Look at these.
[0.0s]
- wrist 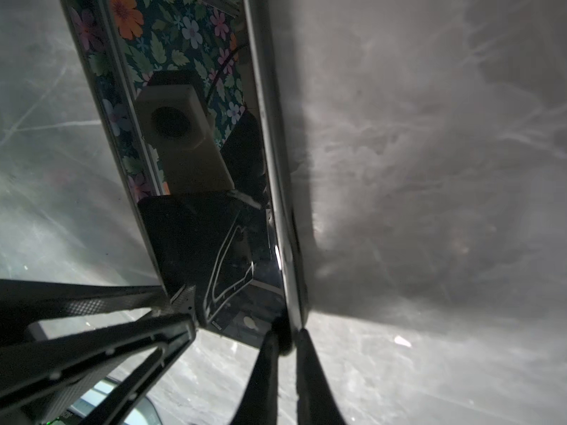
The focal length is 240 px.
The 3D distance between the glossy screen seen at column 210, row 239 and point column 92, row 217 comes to 9 cm.
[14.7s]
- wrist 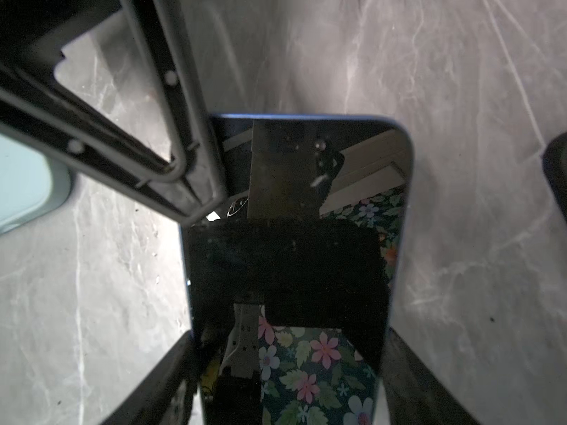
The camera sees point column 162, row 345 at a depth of 12 cm.
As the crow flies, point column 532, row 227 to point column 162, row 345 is 18 cm.
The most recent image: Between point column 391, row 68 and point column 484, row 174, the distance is 6 cm.
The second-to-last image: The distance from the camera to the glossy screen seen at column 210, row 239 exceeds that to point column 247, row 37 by 3 cm.
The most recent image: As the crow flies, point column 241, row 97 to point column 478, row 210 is 12 cm.
